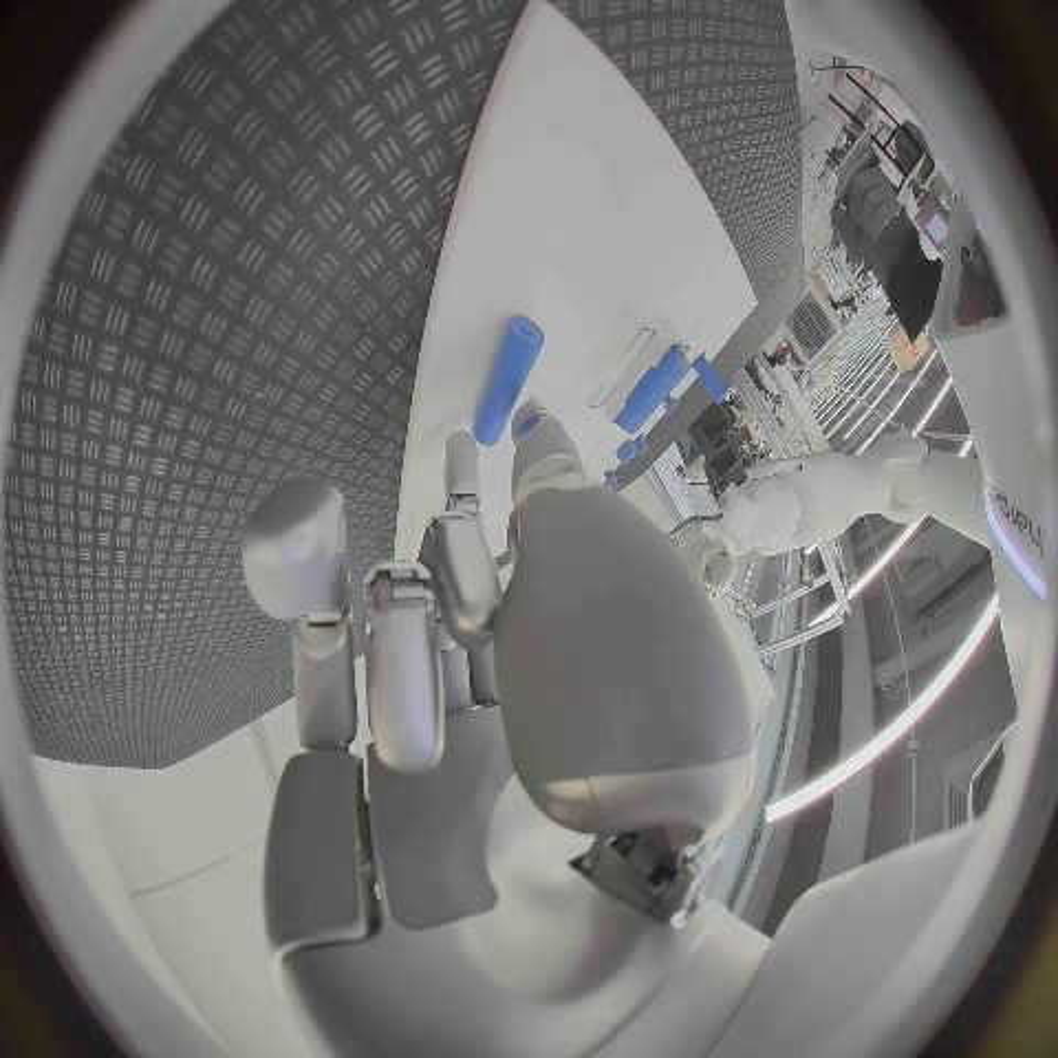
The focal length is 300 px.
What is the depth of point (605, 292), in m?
0.118
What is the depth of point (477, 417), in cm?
13.1
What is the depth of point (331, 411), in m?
0.091
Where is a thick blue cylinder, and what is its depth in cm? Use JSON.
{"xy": [523, 340], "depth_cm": 9.9}
